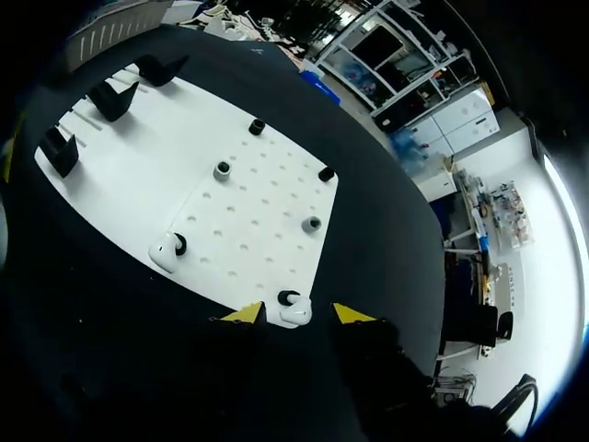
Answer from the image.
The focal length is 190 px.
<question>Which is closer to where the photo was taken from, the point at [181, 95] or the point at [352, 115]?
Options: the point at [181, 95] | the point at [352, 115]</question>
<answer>the point at [181, 95]</answer>
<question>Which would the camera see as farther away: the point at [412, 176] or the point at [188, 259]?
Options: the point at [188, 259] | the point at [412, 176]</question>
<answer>the point at [412, 176]</answer>
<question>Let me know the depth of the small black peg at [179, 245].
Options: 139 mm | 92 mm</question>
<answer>92 mm</answer>
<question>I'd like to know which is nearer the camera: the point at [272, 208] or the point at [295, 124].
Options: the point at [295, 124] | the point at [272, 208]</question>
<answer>the point at [272, 208]</answer>
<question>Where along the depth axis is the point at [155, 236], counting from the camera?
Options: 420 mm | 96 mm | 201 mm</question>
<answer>96 mm</answer>
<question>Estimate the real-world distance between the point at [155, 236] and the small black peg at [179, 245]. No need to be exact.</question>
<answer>24 mm</answer>
